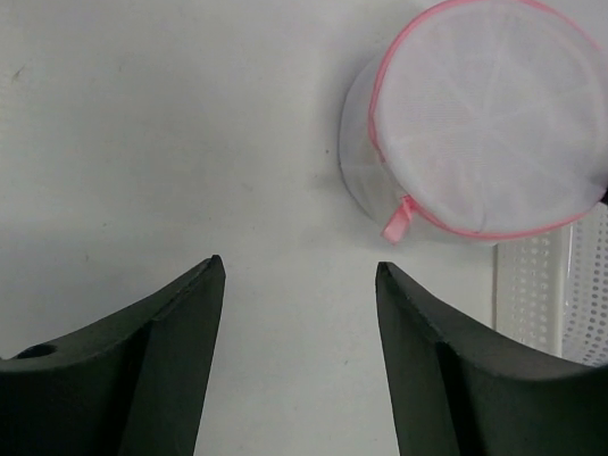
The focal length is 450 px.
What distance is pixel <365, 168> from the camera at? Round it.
32 centimeters.
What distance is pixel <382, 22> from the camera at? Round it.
38 centimeters.
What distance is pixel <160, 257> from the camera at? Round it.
28 centimeters.
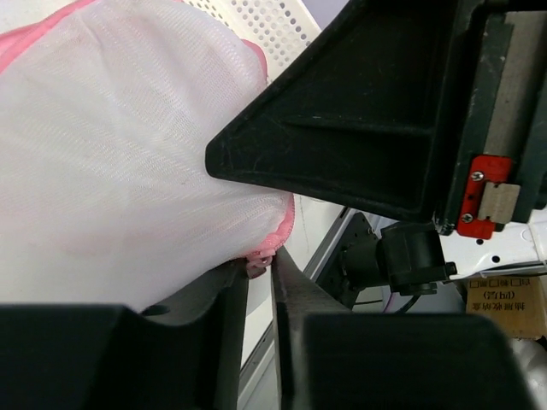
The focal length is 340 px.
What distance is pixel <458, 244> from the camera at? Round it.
35 centimeters.
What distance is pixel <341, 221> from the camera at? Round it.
51 centimeters.
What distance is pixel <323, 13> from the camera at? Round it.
57 centimeters.
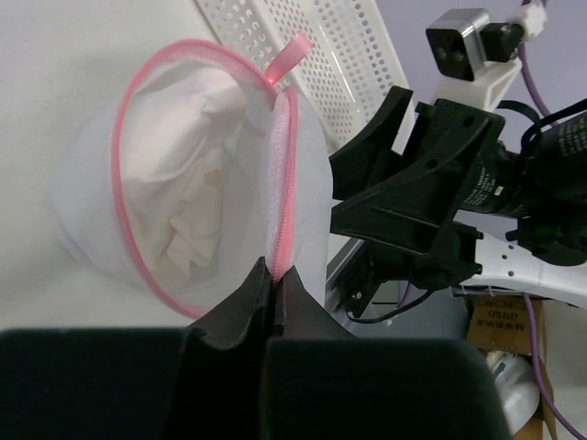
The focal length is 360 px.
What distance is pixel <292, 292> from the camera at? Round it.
10 centimeters.
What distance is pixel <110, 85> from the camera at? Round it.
30 centimeters.
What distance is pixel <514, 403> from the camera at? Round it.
71 centimeters.
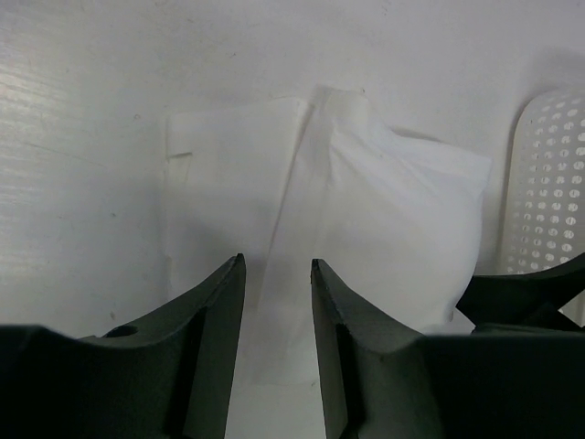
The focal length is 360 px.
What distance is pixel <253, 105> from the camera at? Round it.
20 centimeters.
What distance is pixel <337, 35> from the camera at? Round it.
23 centimeters.
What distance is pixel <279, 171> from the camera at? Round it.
22 centimeters.
